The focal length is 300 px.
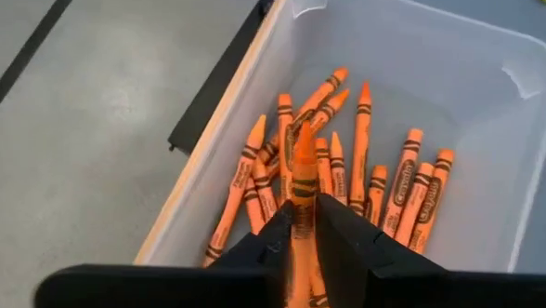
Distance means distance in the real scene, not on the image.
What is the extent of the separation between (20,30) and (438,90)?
5.495 feet

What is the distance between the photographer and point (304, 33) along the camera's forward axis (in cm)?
17.6

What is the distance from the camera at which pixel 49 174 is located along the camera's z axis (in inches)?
42.59

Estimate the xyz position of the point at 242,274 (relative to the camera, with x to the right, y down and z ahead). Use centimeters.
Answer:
(-0.4, 1.4, 3.5)

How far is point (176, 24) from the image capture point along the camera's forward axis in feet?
4.045

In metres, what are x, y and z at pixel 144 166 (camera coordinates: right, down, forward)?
(-0.464, 0.044, 1.073)

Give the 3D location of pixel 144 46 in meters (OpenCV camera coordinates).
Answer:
(-0.524, -0.435, 1.212)

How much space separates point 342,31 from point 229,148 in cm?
9.6

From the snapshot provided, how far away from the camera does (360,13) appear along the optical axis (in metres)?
0.159

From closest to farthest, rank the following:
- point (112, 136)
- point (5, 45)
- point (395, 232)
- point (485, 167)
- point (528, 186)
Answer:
point (528, 186) < point (485, 167) < point (395, 232) < point (112, 136) < point (5, 45)

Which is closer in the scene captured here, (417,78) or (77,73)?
(417,78)

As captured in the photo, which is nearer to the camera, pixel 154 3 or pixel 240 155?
pixel 240 155

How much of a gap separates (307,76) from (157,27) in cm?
124.3

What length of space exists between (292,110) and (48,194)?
3.970 feet

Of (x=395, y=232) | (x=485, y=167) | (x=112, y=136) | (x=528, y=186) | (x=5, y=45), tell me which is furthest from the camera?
(x=5, y=45)

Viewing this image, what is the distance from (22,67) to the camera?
121.4cm

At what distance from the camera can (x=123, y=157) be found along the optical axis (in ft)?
3.561

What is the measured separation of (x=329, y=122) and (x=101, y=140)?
1.139 m

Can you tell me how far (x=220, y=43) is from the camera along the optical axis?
1203mm

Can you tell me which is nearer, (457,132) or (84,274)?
(84,274)

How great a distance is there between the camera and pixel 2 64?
1223 mm

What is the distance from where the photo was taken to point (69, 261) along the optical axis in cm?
99.2

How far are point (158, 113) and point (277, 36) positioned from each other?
107.0 centimetres
